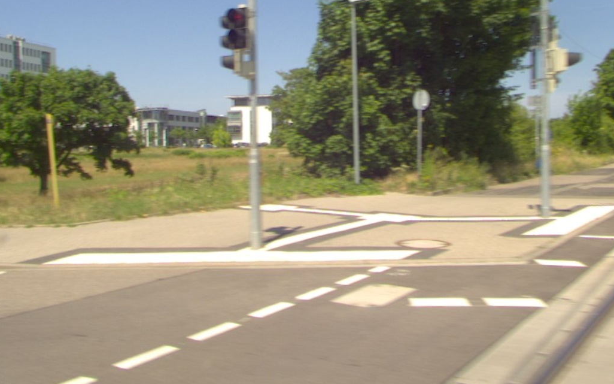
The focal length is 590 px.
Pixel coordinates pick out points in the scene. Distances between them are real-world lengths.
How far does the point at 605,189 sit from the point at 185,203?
13539mm

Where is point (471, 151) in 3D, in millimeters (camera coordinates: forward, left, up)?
(24334, -6764, 1607)

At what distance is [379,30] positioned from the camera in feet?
60.1

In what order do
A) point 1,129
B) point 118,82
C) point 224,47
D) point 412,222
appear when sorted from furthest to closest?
point 118,82
point 1,129
point 412,222
point 224,47

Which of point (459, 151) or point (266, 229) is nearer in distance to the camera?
point (266, 229)

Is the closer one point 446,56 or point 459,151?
point 446,56

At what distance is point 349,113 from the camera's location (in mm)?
17697

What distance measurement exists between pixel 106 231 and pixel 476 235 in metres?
5.93

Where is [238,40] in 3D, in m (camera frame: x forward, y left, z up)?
(7.76, 0.92, 1.95)

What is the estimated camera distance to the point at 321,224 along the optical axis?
1044 cm

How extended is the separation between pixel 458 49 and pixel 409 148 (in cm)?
453

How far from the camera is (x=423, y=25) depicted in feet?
61.8

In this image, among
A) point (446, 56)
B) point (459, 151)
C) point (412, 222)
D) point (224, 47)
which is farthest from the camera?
point (459, 151)

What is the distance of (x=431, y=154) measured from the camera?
67.1ft

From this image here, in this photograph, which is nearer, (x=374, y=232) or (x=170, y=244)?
(x=170, y=244)

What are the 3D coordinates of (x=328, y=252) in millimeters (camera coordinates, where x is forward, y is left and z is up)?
(7998, -293, -779)

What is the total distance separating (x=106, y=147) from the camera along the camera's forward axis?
29072 millimetres

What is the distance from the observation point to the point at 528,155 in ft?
102

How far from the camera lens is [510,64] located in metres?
24.3

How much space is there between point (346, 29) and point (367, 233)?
396 inches

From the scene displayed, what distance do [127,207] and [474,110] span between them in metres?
16.9

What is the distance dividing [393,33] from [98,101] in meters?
16.4

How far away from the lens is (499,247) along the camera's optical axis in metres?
8.39
